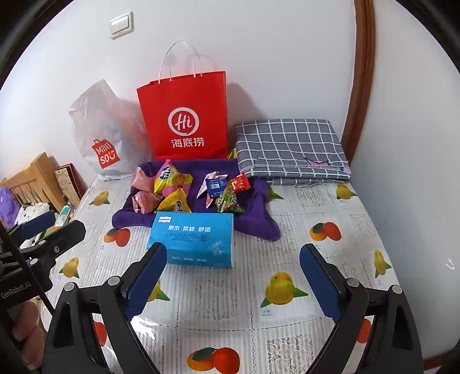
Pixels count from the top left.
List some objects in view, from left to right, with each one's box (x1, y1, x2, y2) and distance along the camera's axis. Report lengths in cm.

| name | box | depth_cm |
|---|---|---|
| white plastic bag | [69, 80, 151, 181] | 38.0 |
| purple towel | [112, 159, 281, 241] | 34.8 |
| snack packet | [130, 167, 155, 192] | 39.3 |
| snack packet | [132, 191, 163, 214] | 35.7 |
| red paper bag | [137, 49, 227, 161] | 41.6 |
| blue tissue box | [147, 212, 233, 268] | 29.1 |
| snack packet | [154, 160, 193, 197] | 39.9 |
| snack packet | [157, 188, 191, 213] | 37.2 |
| snack packet | [197, 171, 228, 199] | 44.0 |
| snack packet | [206, 179, 228, 198] | 39.9 |
| snack packet | [216, 183, 244, 213] | 35.6 |
| snack packet | [230, 173, 250, 193] | 41.9 |
| folded gray checkered cloth | [235, 119, 351, 185] | 48.6 |

